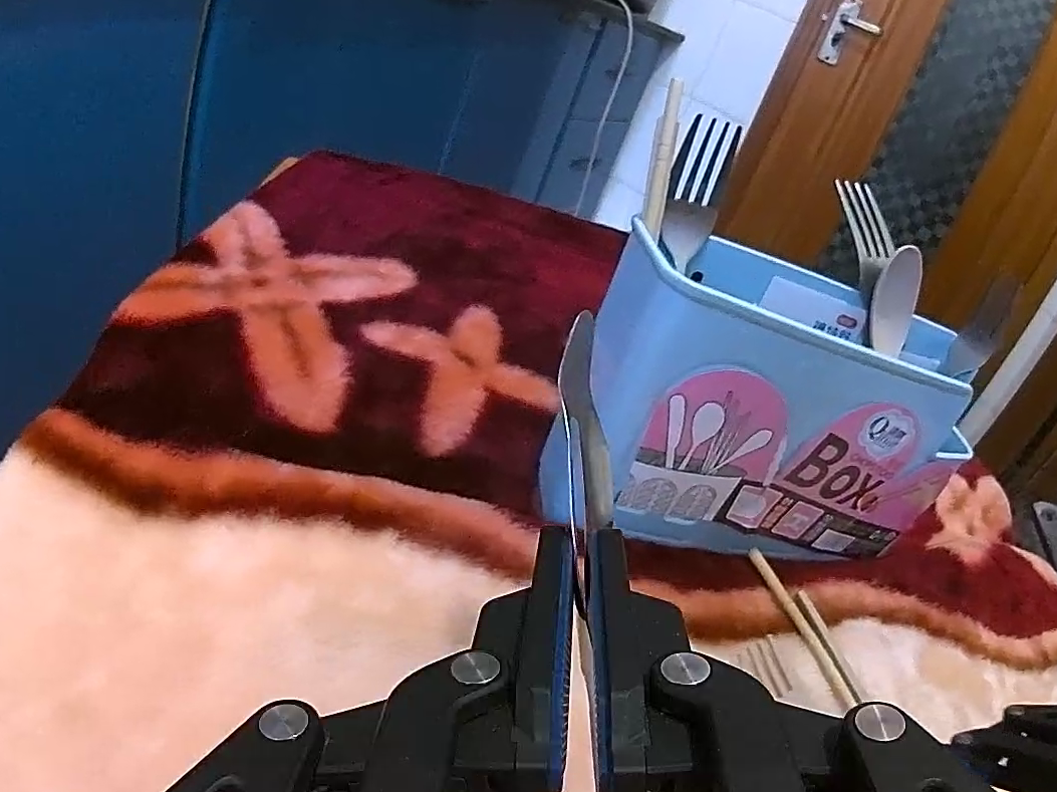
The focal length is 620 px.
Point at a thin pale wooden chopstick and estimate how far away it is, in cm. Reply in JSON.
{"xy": [776, 586], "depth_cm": 23.4}
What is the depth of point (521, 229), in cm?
43.6
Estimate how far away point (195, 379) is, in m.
0.210
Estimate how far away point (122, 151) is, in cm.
43.4
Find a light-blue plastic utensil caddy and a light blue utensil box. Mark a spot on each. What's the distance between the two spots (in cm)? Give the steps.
Light-blue plastic utensil caddy: at (664, 328), depth ≈ 19.0 cm
Light blue utensil box: at (753, 428), depth ≈ 21.1 cm
Difference across the image ≈ 4.7 cm
Depth difference = 21.1 - 19.0 = 2.1 cm
Straight-line distance = sqrt(difference across the image^2 + depth difference^2) = sqrt(4.7^2 + 2.1^2) = 5.1 cm
